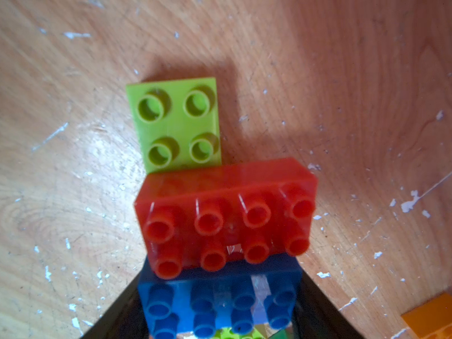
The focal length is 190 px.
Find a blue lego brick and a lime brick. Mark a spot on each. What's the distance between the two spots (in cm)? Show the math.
Blue lego brick: at (257, 292), depth ≈ 7.6 cm
Lime brick: at (174, 107), depth ≈ 7.1 cm
Difference across the image ≈ 7.5 cm
Depth difference = 7.6 − 7.1 = 0.5 cm
Straight-line distance = √(difference across the image² + depth difference²) = √(7.5² + 0.5²) = 7.5 cm
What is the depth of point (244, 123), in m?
0.095
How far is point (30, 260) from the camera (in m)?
0.110
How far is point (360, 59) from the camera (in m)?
0.091
